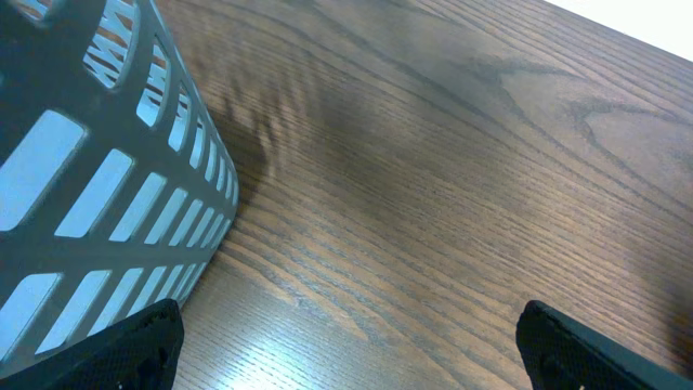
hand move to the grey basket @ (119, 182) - 6.4cm left / 3.2cm up / 1.9cm forward
